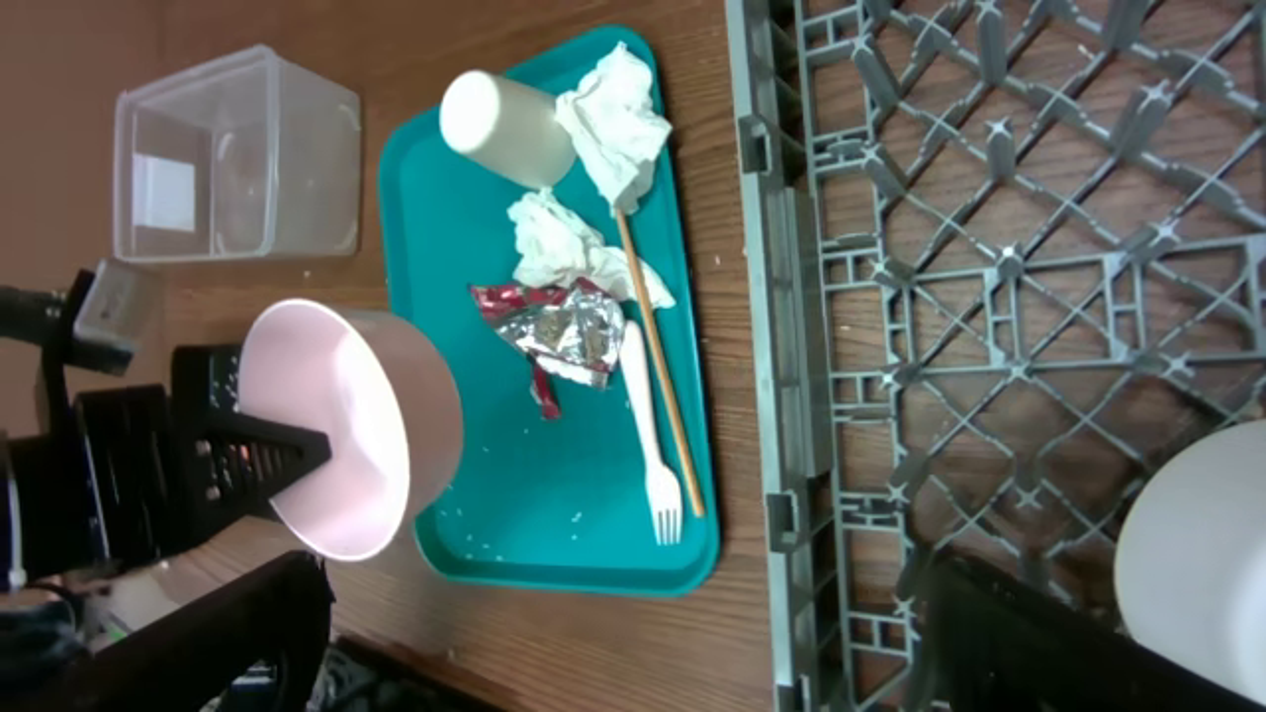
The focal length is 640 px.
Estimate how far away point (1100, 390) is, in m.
0.318
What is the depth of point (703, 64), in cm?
44.3
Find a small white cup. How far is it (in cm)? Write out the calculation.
Pixel: (499, 127)
Endpoints: (488, 168), (529, 87)
Span in pixels = √((529 − 488)² + (168 − 87)²) = 91 px
Physical span ≈ 6.4 cm
Distance = focal length × physical span / span in pixels = 640 × 6.4 / 91 = 45.0 cm
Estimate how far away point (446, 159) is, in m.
0.575
